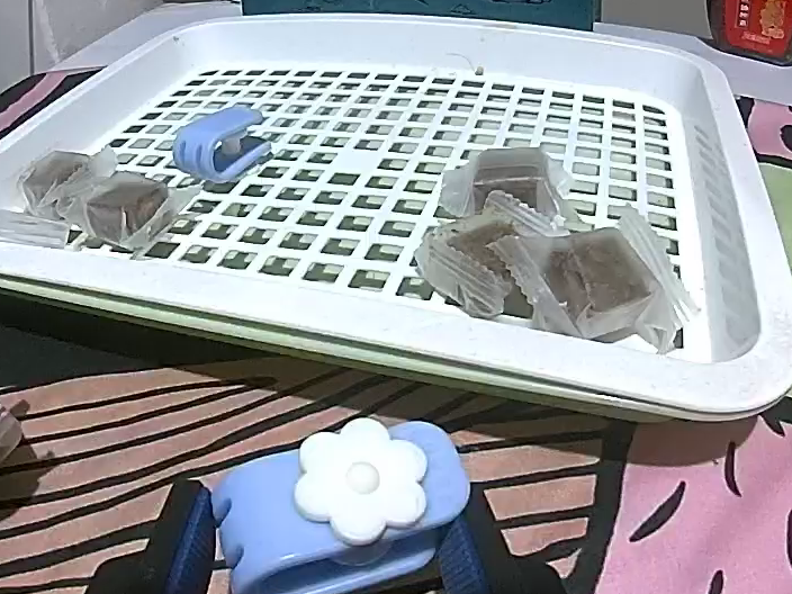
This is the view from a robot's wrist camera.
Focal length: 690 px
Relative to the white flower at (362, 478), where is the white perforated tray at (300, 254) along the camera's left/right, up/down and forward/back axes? 1in left, then 2in up, then 5in forward
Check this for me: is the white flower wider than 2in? no
